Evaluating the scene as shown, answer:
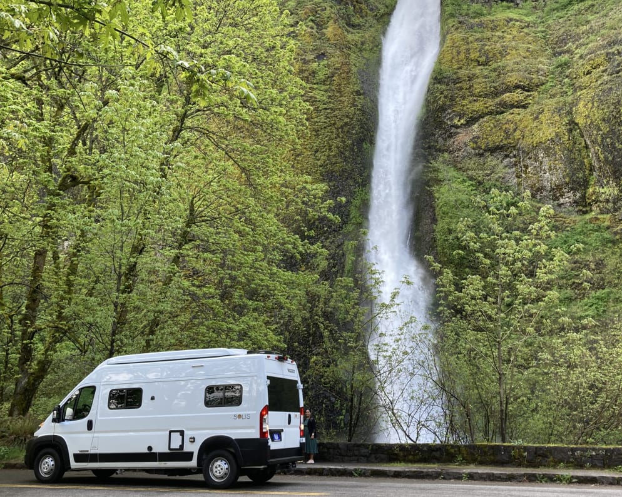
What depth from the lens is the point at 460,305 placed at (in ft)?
51.1

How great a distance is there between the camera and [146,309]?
15.2m

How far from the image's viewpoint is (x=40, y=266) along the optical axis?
17.4m

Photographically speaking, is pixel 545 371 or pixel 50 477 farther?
pixel 545 371

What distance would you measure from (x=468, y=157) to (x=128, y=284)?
83.2 feet

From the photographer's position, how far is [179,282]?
15.8 m

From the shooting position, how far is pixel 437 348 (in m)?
16.7

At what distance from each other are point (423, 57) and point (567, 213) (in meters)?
17.7

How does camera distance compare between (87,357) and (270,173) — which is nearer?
(87,357)

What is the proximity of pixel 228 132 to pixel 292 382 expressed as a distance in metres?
12.9

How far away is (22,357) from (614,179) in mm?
28369

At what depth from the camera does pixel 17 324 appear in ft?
58.4

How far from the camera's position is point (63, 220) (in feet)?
49.2

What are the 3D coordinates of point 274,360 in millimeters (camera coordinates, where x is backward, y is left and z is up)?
(-10188, 648, -1983)

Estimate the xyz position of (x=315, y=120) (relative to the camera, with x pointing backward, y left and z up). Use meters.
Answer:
(-37.91, -0.27, 8.41)

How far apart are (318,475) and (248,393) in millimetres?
3988

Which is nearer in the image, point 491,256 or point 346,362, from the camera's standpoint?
point 346,362

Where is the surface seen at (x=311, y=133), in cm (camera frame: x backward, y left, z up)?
(-3675, -2, 735)

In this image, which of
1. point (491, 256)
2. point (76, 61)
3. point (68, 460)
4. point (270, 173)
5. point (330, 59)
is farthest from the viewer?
point (330, 59)

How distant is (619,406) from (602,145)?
19880mm

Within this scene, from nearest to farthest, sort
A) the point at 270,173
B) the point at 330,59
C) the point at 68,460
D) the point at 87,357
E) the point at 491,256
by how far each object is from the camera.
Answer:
the point at 68,460 < the point at 87,357 < the point at 270,173 < the point at 491,256 < the point at 330,59

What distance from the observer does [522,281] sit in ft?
48.4

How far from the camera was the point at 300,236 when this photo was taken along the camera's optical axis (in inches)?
1237
